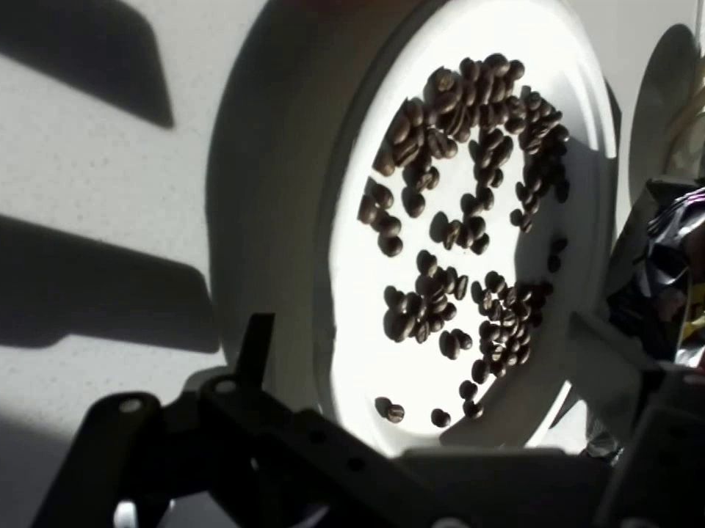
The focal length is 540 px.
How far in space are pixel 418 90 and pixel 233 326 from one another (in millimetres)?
109

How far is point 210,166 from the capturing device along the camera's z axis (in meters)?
0.15

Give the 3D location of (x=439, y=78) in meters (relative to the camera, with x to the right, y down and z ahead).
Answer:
(0.032, -0.068, 0.200)

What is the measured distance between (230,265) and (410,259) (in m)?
0.08

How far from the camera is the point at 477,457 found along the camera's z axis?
0.10m

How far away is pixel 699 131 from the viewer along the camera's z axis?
381 mm

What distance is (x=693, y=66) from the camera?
1.358ft

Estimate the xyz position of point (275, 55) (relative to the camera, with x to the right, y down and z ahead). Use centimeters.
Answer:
(-2.2, -6.1, 15.5)

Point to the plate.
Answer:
(362, 371)

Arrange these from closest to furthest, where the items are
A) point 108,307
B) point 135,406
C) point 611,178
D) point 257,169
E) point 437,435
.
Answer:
1. point 135,406
2. point 108,307
3. point 257,169
4. point 437,435
5. point 611,178

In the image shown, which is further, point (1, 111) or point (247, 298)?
point (247, 298)

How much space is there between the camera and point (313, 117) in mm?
169

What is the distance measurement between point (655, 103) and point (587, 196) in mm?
134

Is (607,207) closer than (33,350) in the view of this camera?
No

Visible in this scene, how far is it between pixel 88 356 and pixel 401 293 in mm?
115

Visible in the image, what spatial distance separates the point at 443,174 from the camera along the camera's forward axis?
0.715ft

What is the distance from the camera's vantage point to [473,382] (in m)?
0.26

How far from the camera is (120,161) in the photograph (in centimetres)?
12.8
